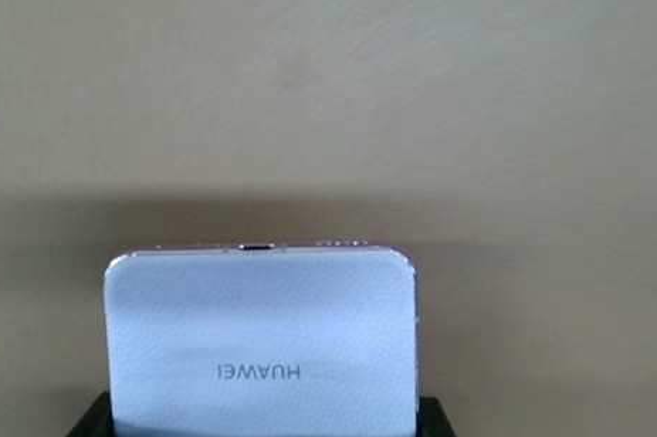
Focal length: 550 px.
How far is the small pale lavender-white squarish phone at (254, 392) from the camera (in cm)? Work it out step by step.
Physical size ≈ 7.0 cm
Endpoints: (111, 392), (416, 392)
Size in the image = 416 − 111 = 305 px
Distance = focal length × physical size ÷ size in the image = 550 × 7.0 ÷ 305 = 12.6 cm
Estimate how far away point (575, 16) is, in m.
0.162
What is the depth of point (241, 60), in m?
0.161
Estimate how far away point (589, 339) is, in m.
0.175
